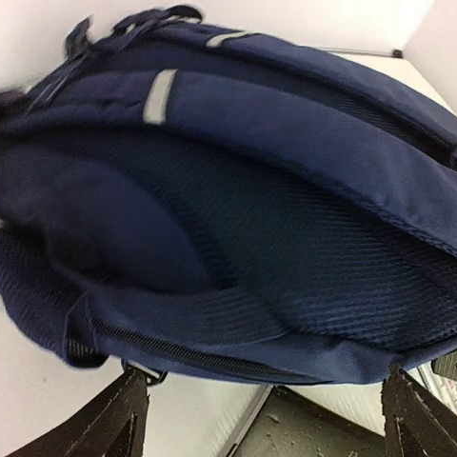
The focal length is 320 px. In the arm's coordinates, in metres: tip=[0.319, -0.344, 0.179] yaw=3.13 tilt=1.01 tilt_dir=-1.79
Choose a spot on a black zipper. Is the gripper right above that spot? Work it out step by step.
Black zipper: at (218, 364)
Going straight down, the gripper lands at: (205, 390)
Error right in the image ≈ -0.008 m (measured parallel to the ground, though from here the point appears right of the landing spot)
Error up in the image ≈ 0.012 m
Image right, in the arm's axes = (cos(yaw), sin(yaw)) = (cos(3.13), sin(3.13)) = (-1.000, 0.012)
Image up, in the arm's axes = (-sin(yaw), cos(yaw)) = (-0.012, -1.000)
Move = error right × image right + error up × image up = -0.008 × (-1.000, 0.012) + 0.012 × (-0.012, -1.000) = (0.008, -0.012) m
Goal = tip + move = (0.319, -0.344) + (0.008, -0.012) = (0.327, -0.356) m
Length of the move = √(0.008² + (-0.012)²) = 0.014 m
Lined up (within 0.02 m)? 0.014 < 0.02, so yes
